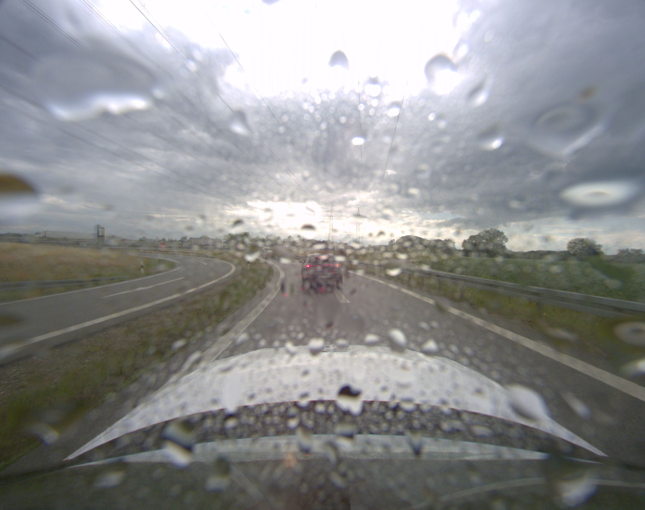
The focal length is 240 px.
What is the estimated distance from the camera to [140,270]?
21.6 m

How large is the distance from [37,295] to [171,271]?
39.9 feet

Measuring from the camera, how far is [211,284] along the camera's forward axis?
11588mm

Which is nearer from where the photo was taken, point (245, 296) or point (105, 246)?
point (245, 296)

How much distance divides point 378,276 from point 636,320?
37.7 feet

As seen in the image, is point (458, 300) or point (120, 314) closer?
point (120, 314)

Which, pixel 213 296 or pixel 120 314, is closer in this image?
pixel 120 314

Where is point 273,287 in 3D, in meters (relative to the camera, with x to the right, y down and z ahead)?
(-2.48, 1.56, 11.07)

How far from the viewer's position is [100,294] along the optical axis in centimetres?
956

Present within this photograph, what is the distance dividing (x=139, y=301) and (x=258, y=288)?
176 inches

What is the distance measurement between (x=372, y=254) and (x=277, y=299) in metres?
66.2

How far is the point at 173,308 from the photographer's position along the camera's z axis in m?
6.74

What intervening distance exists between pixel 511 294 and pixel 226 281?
11.8m

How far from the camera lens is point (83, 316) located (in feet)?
18.3

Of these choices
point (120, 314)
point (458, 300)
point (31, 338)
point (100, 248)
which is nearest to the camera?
point (31, 338)

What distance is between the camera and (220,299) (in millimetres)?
7551

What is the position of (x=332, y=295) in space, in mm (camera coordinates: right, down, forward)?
(231, 1648, 9531)

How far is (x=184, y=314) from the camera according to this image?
6.10 metres

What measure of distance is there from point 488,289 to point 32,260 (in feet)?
104

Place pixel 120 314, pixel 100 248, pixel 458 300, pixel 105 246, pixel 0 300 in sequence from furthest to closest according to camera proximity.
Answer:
pixel 105 246, pixel 100 248, pixel 0 300, pixel 458 300, pixel 120 314

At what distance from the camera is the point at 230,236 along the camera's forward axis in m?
34.3

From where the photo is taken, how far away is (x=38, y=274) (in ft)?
41.9

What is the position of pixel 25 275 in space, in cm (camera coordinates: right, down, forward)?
(-1516, 110, 1211)
